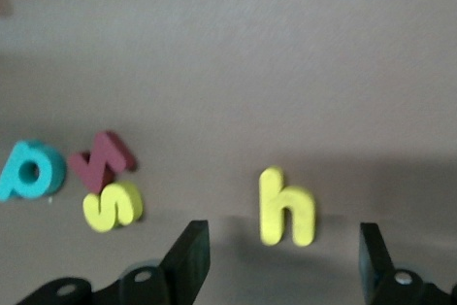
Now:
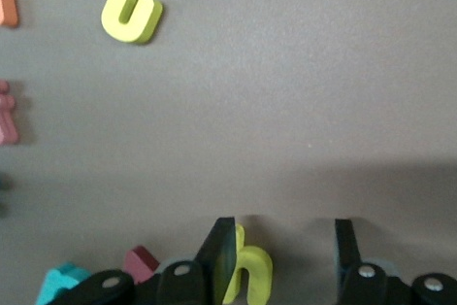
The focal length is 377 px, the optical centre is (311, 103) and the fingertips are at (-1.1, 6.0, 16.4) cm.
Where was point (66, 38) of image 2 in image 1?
out of view
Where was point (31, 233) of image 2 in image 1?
[1, 105]
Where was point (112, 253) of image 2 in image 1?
[82, 135]
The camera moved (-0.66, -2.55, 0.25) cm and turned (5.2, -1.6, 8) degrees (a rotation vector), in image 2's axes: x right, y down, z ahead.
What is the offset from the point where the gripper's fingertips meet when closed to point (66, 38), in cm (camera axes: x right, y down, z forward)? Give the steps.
Match in image 1: out of view, so can't triangulate
Depth ≈ 18.8 cm
Right of the camera ≈ -12.4 cm
Down from the camera ≈ -3.3 cm
From the fingertips = (right, down, depth) − fingertips = (-12.4, -3.3, 18.8) − (-1.1, 6.0, 16.4) = (-11.3, -9.3, 2.4) cm
Would closing now pinch that exact spot? no
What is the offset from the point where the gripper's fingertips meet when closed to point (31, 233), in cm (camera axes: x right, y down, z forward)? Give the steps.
Match in image 1: (1, 105)
Lens distortion: small
Corrected for the turn = (1, 105) rotated by (-5.2, 1.6, -8) degrees = (21, 181)
Disparity in y = 181 − 233 = -52 px
Pixels from centre = 181 − 103 = 78 px
Depth = (focal length × move down − pixels from centre × move ahead) ÷ disparity = (377 × (-2.55) − 78 × 0.25) ÷ (-52) = (-961.35 − 19.5) ÷ (-52) = -980.85 ÷ (-52) = 18.9 cm
Right of the camera ≈ -14.2 cm
Down from the camera ≈ 6.6 cm
From the fingertips = (right, down, depth) − fingertips = (-14.2, 6.6, 18.9) − (-1.1, 6.0, 16.4) = (-13.1, 0.6, 2.5) cm
Would closing now pinch that exact spot? no
